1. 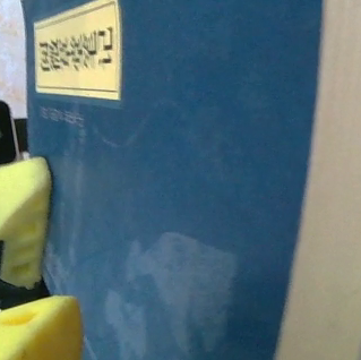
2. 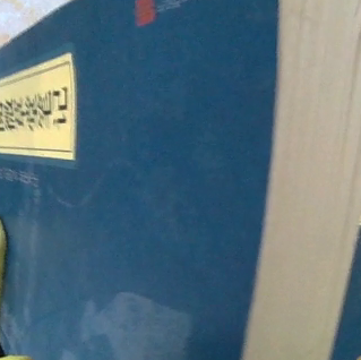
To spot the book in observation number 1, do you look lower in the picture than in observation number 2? No.
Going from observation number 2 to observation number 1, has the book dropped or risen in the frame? Risen.
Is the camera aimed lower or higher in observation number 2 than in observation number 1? Higher.
